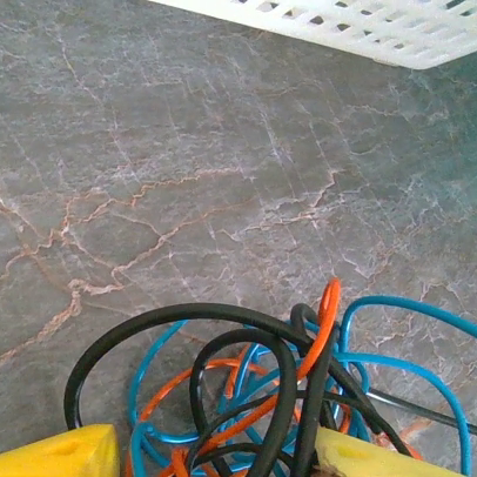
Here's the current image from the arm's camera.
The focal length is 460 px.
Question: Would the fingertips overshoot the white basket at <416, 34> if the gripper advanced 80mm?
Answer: no

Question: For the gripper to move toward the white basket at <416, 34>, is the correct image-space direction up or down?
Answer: up

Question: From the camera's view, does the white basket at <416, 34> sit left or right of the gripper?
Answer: right

